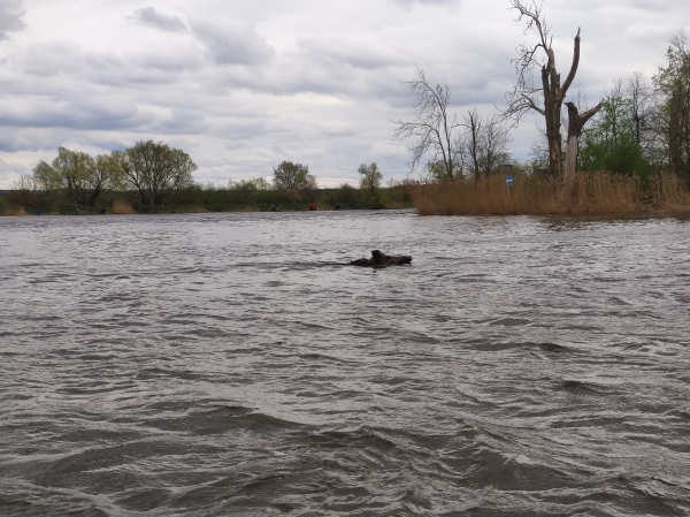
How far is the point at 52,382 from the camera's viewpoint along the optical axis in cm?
456

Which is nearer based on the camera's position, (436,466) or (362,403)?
(436,466)

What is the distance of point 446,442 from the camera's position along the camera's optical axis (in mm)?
3344

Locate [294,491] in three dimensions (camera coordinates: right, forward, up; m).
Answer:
(-0.20, 2.82, -0.93)

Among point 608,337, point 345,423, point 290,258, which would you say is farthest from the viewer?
point 290,258

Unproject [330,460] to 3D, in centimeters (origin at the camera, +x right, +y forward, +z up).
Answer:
(-6, 317, -90)

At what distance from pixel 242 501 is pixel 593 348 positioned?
338 cm

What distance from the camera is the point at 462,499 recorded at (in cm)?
274

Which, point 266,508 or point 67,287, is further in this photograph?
point 67,287

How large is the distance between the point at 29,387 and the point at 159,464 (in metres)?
1.75

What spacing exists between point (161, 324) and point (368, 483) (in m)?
4.33

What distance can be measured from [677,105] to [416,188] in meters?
15.8

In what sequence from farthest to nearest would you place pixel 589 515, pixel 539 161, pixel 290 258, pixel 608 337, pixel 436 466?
pixel 539 161
pixel 290 258
pixel 608 337
pixel 436 466
pixel 589 515

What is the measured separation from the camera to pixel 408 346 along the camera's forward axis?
5523 mm

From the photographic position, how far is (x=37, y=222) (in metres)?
43.9

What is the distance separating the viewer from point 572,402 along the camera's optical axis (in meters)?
3.91

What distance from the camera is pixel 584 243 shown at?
1502 centimetres

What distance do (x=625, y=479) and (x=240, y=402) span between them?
6.95 feet

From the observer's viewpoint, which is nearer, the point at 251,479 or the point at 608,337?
the point at 251,479

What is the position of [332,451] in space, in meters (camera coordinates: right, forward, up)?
(-0.06, 3.26, -0.89)

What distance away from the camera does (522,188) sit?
30.5 m

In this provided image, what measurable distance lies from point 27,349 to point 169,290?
12.3 feet

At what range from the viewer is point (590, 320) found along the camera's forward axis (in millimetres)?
6352
